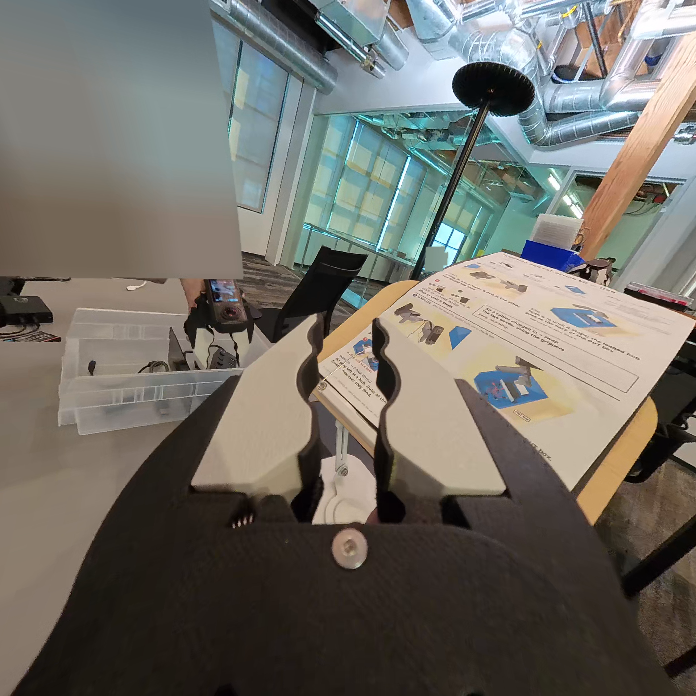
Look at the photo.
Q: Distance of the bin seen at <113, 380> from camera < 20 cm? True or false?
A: False
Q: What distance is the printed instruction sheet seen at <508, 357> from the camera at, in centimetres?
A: ~33.4 cm
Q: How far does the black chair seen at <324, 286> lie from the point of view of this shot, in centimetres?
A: ~139.5 cm
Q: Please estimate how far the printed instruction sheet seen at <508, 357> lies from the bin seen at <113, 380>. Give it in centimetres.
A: ~48.8 cm
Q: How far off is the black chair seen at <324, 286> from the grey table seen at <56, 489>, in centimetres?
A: ~117.9 cm
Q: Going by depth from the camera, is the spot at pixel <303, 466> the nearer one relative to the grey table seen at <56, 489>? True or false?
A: True
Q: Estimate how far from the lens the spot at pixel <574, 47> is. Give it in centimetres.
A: ~295.8 cm
